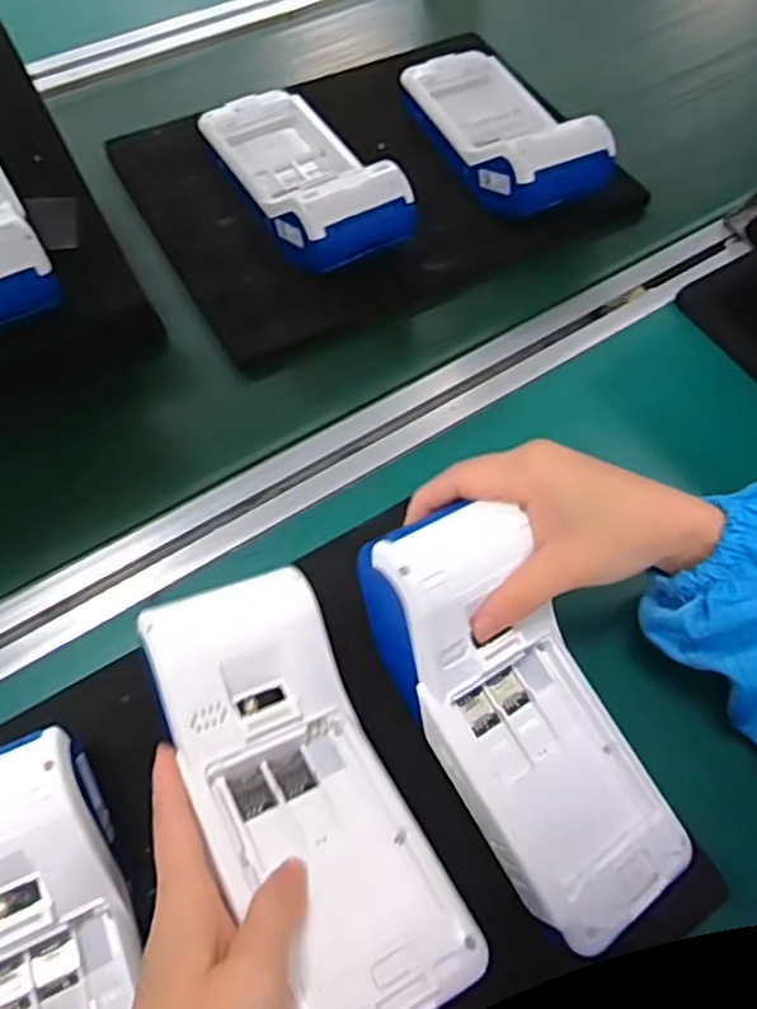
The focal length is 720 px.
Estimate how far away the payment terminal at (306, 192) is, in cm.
51.0
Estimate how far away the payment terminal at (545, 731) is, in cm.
32.0
